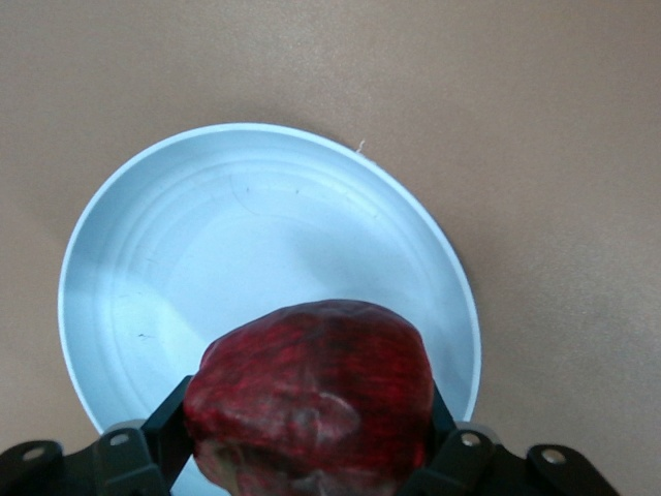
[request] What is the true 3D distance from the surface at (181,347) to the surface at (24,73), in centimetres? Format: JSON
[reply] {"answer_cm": 15.8}
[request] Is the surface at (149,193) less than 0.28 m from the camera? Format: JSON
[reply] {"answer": true}
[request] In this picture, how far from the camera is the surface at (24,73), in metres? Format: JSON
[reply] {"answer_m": 0.198}
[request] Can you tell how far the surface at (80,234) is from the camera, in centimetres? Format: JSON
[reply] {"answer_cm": 18.1}
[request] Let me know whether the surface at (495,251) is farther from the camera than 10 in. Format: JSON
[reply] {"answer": false}
